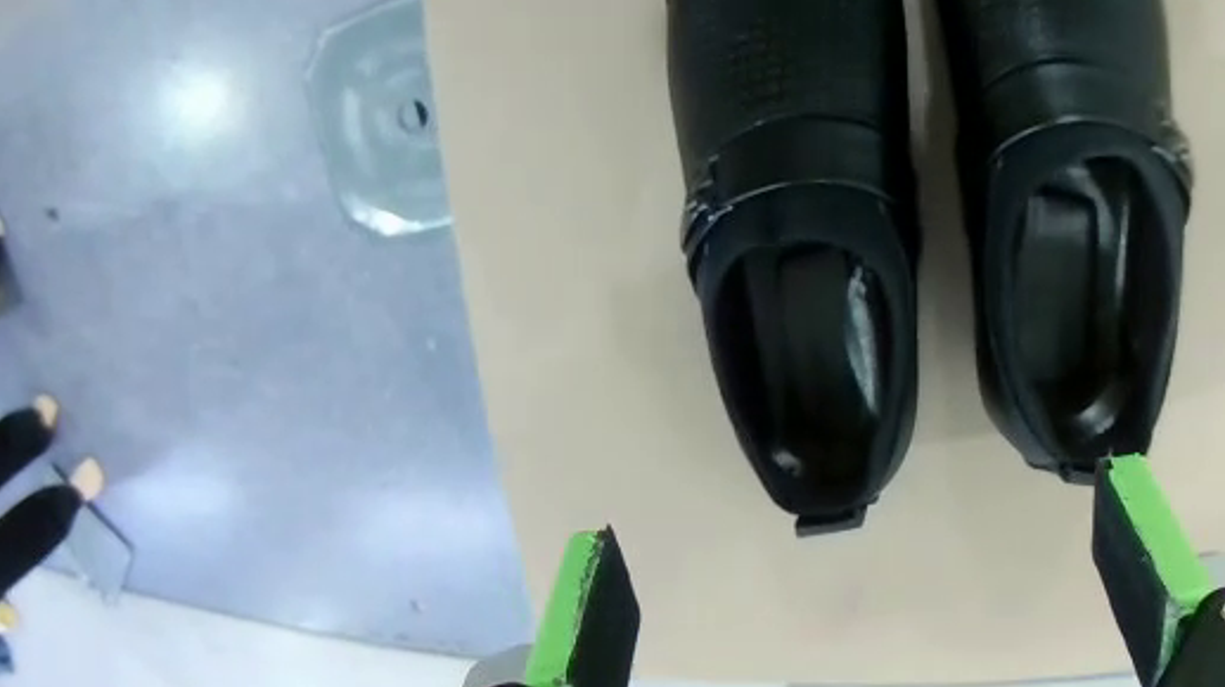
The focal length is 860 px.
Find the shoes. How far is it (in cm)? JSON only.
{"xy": [799, 114], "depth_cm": 26.2}
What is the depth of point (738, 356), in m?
0.285
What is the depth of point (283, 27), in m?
1.314
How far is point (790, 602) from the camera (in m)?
0.413
